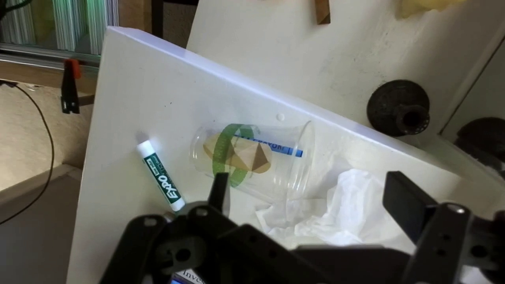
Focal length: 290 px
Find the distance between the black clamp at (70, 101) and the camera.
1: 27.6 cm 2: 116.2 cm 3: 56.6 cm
3: 56.6 cm
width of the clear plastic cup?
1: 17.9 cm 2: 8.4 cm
2: 8.4 cm
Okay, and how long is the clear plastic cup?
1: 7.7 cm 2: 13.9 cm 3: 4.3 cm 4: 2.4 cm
2: 13.9 cm
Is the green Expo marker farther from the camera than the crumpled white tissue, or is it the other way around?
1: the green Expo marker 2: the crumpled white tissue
1: the green Expo marker
